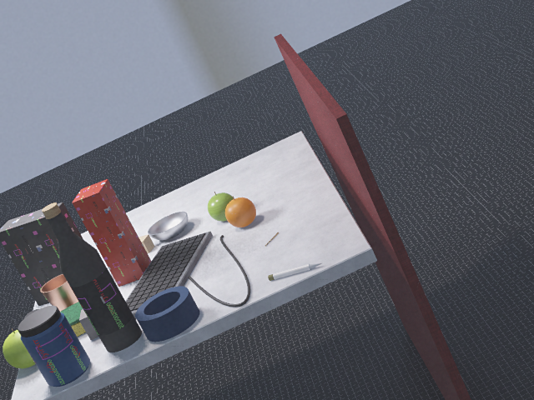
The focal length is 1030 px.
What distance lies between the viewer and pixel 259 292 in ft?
6.226

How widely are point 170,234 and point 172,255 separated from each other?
0.129 meters

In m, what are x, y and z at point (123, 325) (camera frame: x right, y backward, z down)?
(-0.268, -1.923, 0.235)

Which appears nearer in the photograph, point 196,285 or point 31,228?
point 196,285

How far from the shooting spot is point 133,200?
5.162 metres

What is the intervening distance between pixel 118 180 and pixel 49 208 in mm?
3798

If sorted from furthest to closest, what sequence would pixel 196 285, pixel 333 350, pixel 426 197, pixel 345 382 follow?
pixel 426 197
pixel 333 350
pixel 345 382
pixel 196 285

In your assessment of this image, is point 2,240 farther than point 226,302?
Yes

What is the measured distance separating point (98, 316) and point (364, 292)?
1.439 m

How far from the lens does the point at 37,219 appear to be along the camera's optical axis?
223.4 cm

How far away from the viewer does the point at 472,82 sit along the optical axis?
4.550m

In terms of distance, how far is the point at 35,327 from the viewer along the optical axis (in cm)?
185.7

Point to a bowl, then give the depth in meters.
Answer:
(168,226), 2.421 meters

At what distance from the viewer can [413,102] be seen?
466.4 centimetres

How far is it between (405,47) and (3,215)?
98.71 inches

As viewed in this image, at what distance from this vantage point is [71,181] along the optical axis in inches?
238.46

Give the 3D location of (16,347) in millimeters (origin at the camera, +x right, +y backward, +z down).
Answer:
(-490, -2008, 289)

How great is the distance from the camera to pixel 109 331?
191.8cm

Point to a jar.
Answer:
[53,346]
